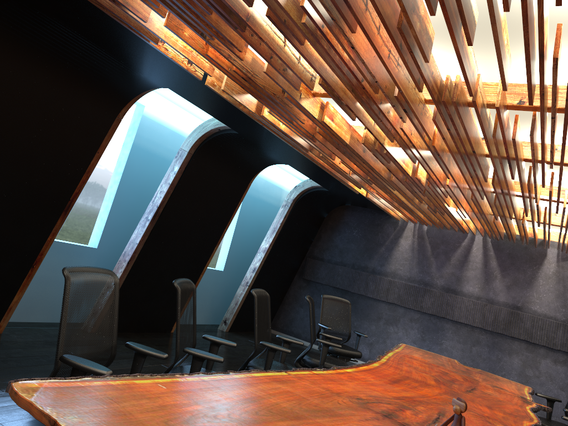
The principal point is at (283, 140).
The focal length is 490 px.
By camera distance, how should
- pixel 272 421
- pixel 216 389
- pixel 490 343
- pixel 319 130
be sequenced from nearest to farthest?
pixel 272 421, pixel 216 389, pixel 319 130, pixel 490 343

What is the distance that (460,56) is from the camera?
2.77m

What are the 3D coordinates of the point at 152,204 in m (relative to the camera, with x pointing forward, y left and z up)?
(6.75, 1.83, -0.90)

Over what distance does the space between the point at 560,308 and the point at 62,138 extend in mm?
8325

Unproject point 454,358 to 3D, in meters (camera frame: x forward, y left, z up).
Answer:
(8.86, -3.10, -3.97)

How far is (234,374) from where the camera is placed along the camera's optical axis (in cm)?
304

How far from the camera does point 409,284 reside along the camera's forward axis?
9.60 meters

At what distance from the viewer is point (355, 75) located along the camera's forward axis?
134 inches

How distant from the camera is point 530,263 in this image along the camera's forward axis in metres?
8.80

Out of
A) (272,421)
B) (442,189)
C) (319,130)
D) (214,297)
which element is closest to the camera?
(272,421)

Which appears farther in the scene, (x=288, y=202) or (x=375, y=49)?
(x=288, y=202)

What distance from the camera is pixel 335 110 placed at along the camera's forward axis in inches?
191

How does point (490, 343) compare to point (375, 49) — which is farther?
point (490, 343)

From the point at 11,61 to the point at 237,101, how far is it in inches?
83.1

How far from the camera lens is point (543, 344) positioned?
27.3 feet

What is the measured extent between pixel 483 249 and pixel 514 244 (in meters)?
0.54

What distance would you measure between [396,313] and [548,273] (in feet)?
9.34

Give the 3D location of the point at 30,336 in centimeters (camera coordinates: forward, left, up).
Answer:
(561, 293, -227)

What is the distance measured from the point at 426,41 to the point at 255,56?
1.60 m

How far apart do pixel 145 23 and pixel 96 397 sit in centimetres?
244

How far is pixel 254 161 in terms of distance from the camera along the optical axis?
7760 mm

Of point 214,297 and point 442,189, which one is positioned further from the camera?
point 214,297

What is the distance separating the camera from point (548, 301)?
8.48 meters
